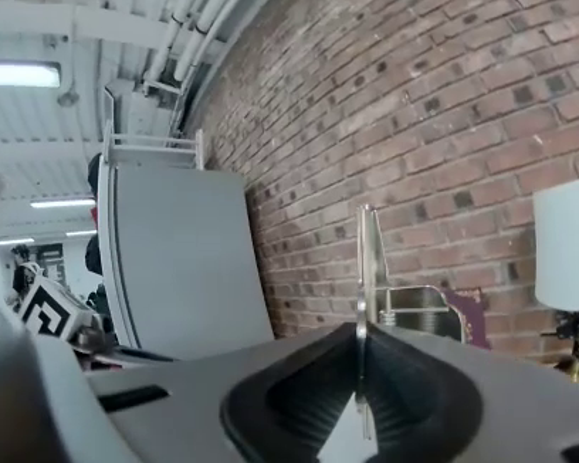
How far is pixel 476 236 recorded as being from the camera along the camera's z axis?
33.7 centimetres

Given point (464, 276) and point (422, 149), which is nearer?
point (464, 276)

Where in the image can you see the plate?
[368,266]

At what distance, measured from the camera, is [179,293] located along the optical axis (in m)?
0.732

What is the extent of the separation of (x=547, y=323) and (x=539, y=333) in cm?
2.8

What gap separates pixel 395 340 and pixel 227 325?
83.7cm

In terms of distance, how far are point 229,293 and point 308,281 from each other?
308mm

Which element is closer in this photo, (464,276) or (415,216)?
(464,276)

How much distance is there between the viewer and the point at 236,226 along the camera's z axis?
90.8 centimetres

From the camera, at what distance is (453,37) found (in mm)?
292

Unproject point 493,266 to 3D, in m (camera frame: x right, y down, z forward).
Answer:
(0.412, 0.082, 0.311)

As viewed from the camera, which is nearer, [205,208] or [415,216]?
[415,216]

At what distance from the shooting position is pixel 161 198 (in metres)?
0.748

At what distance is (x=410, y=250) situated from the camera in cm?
46.5

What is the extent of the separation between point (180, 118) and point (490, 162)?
2465mm

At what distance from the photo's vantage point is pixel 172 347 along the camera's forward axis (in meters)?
0.676

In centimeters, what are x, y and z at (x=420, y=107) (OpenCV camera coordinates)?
(29.5, -30.2, 39.5)

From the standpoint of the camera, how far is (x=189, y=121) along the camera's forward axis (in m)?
2.047
